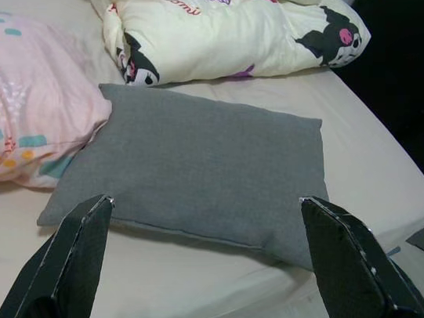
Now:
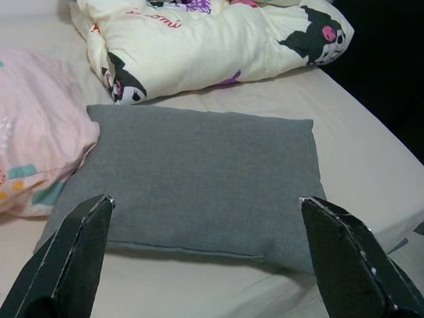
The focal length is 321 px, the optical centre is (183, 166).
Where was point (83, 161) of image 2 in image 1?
[93, 137]
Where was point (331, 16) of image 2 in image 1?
[349, 18]
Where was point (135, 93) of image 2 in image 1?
[148, 76]
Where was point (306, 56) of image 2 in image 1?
[321, 57]
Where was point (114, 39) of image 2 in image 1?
[131, 20]
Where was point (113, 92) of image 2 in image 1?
[126, 73]
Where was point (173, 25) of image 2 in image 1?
[192, 12]
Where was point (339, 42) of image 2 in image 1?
[355, 46]
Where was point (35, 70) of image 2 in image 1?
[52, 43]
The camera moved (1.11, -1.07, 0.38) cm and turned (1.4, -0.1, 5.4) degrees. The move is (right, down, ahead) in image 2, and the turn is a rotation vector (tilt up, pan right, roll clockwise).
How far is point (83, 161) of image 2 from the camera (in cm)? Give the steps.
Same point in image 1: (93, 137)
Lens distortion: small
Without the rotation = (93, 137) rotated by (-1.4, 0.1, -5.4) degrees = (92, 153)
Parallax in x = 92 - 83 = 9 px, too small to triangulate
Depth ~ 45.5 cm
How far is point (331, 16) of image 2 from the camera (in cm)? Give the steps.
Same point in image 1: (349, 18)
Lens distortion: small
Without the rotation = (349, 18) rotated by (-1.4, 0.1, -5.4) degrees = (334, 13)
Parallax in x = 334 - 331 = 3 px, too small to triangulate
Depth ~ 82.8 cm
